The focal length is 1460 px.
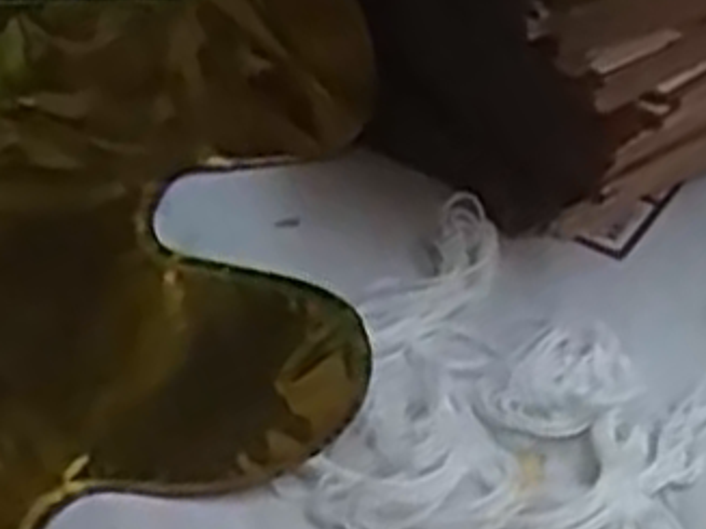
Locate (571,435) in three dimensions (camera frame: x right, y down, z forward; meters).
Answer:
(0.061, 0.048, 0.409)

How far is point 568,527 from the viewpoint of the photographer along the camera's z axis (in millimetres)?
379

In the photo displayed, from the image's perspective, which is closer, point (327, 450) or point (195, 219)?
point (327, 450)

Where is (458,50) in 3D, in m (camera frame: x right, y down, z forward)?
(0.037, -0.075, 0.515)

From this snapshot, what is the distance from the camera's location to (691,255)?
488 millimetres

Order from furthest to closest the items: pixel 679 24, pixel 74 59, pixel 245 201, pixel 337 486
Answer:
pixel 74 59 → pixel 245 201 → pixel 679 24 → pixel 337 486

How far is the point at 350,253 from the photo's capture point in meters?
0.465

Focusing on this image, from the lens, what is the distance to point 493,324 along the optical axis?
1.463 ft

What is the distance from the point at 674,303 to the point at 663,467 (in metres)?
0.076

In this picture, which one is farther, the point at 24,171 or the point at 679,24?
the point at 24,171

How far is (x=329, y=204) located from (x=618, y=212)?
0.098m

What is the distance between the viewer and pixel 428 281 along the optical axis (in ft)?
1.485

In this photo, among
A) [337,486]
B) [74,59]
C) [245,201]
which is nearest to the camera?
[337,486]

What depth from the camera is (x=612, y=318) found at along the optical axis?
449 mm

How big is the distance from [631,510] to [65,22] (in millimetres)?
300

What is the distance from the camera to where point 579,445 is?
1.342 feet

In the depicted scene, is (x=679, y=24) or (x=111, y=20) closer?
(x=679, y=24)

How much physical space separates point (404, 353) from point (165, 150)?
138 millimetres

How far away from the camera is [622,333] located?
44.3 cm

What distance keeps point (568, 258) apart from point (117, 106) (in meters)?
0.176

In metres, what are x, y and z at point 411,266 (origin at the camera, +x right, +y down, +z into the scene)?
(0.018, 0.001, 0.457)

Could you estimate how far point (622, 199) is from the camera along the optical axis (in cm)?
49.3

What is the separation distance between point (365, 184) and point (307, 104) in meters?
0.049
